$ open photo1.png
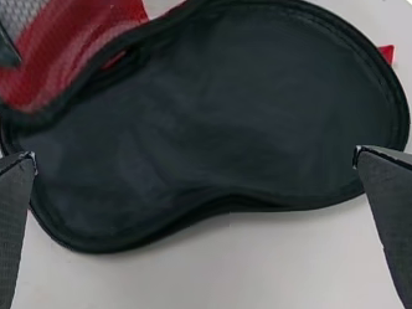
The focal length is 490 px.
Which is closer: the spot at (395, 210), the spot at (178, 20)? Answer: the spot at (395, 210)
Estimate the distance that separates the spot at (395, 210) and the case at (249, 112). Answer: about 22.1 cm
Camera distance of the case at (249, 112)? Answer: about 31.3 cm
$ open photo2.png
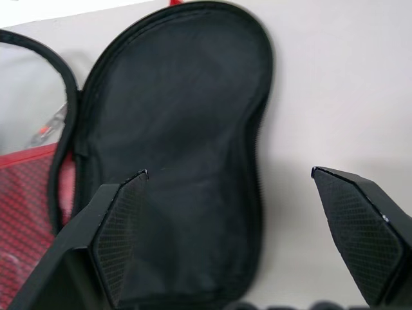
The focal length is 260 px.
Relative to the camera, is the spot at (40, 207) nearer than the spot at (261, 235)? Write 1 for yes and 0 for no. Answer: 0
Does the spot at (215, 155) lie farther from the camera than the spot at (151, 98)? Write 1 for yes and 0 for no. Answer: 0
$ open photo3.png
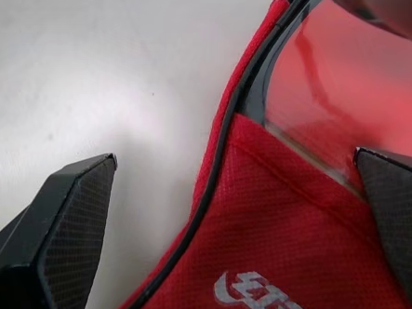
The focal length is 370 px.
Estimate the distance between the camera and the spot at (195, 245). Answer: about 9.6 cm
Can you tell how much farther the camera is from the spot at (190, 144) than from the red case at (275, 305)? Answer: about 2.8 cm
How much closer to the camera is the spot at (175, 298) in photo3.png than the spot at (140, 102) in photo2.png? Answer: 12.9 cm
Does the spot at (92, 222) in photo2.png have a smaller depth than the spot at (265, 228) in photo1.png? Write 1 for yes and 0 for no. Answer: 1
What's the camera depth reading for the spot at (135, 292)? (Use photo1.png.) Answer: about 23.7 cm
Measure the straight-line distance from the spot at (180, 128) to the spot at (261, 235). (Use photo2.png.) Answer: about 9.7 cm
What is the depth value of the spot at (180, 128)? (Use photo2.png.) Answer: about 19.9 cm
